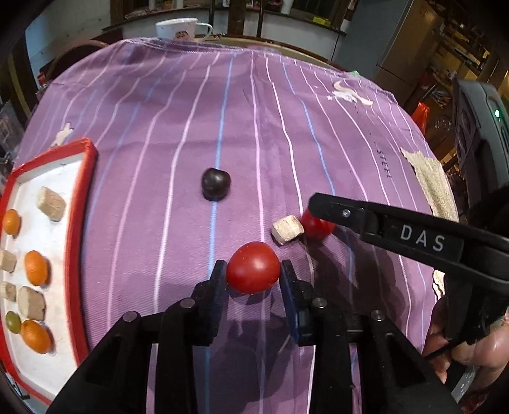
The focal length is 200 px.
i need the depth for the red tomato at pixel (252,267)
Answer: 4.2 in
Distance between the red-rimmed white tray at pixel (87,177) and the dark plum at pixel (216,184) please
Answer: 5.7 in
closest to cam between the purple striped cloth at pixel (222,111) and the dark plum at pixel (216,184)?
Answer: The dark plum
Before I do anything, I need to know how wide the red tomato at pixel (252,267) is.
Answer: 1.3 in
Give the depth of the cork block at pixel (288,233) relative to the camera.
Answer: 6.1 in
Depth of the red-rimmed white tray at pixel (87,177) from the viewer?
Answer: 5.8 in
